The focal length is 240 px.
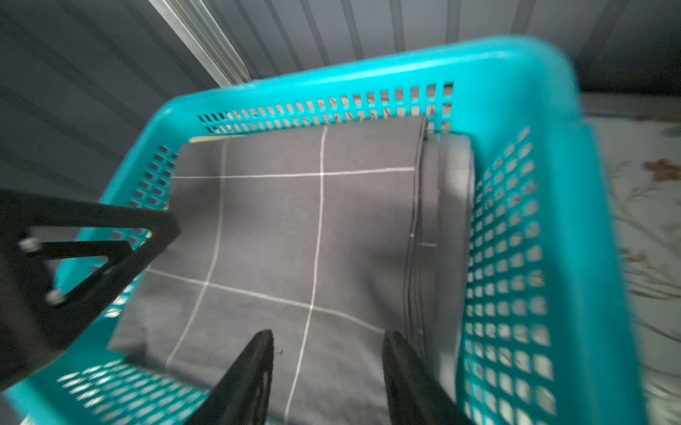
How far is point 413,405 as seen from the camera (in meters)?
0.065

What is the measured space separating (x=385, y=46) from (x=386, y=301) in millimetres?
284

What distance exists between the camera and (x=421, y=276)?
0.463 feet

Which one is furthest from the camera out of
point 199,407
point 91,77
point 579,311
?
point 91,77

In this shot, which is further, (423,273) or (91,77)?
(91,77)

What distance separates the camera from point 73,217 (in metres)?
0.101

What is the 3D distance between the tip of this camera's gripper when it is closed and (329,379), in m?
0.066

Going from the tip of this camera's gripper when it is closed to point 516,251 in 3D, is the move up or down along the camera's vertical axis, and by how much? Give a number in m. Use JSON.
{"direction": "up", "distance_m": 0.031}

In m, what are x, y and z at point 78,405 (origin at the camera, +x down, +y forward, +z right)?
(0.118, 0.153, -0.164)

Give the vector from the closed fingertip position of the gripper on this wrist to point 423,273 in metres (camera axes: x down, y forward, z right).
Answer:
(-0.016, 0.046, 0.053)

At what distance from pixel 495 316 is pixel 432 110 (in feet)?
0.423

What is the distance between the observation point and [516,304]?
11.3cm

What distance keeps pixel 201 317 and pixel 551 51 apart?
266mm

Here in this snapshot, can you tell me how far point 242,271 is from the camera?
180 mm

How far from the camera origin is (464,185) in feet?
0.533

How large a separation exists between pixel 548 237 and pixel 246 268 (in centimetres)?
17.7

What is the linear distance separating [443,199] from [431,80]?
73mm

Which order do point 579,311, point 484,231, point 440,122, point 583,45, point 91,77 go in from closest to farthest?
point 579,311 < point 484,231 < point 440,122 < point 583,45 < point 91,77

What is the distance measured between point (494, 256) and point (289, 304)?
0.433 feet

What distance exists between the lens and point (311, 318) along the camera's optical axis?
159mm

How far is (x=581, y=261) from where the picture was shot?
0.282ft

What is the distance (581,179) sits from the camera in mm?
95

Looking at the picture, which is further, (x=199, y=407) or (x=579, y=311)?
(x=579, y=311)

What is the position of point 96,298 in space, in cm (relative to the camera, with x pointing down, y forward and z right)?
(3.6, 10.3, -10.2)

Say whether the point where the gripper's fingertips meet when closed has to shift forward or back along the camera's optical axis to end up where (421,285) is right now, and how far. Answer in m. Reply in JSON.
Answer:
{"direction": "forward", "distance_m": 0.045}

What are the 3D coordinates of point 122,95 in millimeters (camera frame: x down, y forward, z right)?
(-147, 327, -289)
